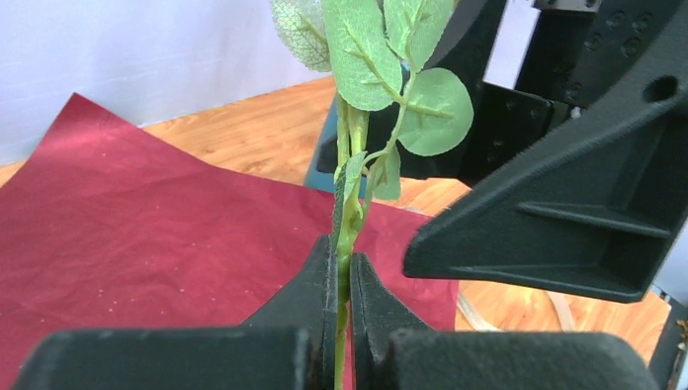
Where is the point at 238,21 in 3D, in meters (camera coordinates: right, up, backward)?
(-0.155, 0.255, -0.633)

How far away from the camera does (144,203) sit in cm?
52.8

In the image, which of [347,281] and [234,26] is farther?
[234,26]

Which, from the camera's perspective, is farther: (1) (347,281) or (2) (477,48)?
(2) (477,48)

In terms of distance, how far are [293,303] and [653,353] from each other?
2.161ft

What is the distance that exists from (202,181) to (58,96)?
0.19 metres

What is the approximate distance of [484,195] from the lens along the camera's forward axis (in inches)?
4.38

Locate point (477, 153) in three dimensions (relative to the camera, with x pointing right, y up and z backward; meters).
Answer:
(0.064, 0.019, -0.203)

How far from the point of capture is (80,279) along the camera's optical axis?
1.442ft

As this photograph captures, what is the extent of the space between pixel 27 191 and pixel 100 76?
16.2 centimetres

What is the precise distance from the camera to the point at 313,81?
83.7 centimetres

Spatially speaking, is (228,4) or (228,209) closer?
(228,209)

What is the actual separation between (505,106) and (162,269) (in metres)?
0.41

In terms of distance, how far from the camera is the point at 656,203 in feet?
0.40

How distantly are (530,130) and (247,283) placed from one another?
1.250 ft

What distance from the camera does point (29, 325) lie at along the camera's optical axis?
1.301 ft

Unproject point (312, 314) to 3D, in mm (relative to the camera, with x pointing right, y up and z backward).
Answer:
(-6, -24, -86)

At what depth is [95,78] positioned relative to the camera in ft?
1.76

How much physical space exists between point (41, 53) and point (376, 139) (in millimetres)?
475

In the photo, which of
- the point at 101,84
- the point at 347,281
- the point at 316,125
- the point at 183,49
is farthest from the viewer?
the point at 316,125

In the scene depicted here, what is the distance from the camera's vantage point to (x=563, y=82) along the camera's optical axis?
17.7 cm

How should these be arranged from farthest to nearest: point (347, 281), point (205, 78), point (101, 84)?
point (205, 78) > point (101, 84) > point (347, 281)

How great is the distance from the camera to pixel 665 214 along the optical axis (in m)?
0.12
